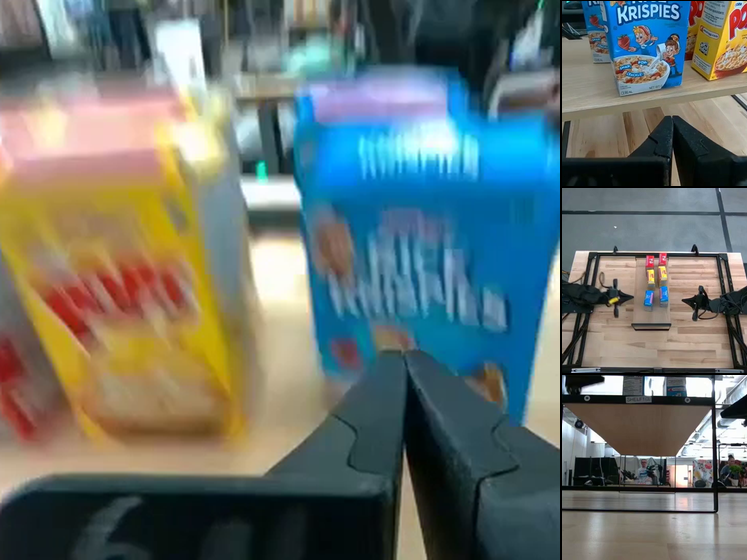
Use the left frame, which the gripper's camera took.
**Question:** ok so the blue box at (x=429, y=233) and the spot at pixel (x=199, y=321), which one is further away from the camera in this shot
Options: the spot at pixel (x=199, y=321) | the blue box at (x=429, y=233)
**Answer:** the spot at pixel (x=199, y=321)

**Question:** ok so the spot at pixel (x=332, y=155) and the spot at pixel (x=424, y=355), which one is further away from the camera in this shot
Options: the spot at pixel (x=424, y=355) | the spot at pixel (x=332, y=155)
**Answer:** the spot at pixel (x=332, y=155)

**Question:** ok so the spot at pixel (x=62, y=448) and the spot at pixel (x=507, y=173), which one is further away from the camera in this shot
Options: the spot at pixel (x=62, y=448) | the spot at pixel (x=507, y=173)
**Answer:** the spot at pixel (x=62, y=448)

